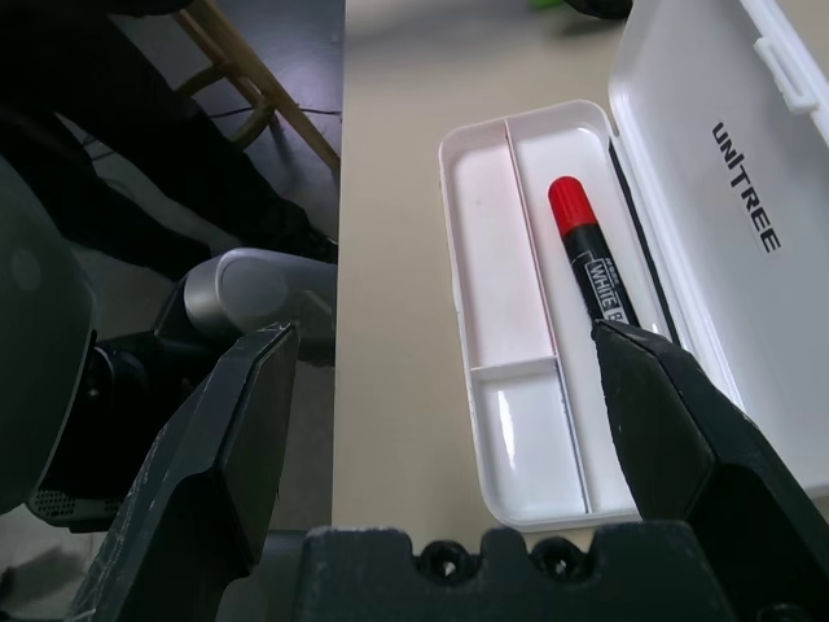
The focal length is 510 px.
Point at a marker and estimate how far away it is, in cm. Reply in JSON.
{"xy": [602, 290], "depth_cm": 21.2}
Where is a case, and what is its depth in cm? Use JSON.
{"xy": [706, 188], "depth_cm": 19.1}
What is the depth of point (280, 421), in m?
0.11
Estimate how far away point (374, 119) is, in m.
0.32
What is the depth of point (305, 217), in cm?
120.7
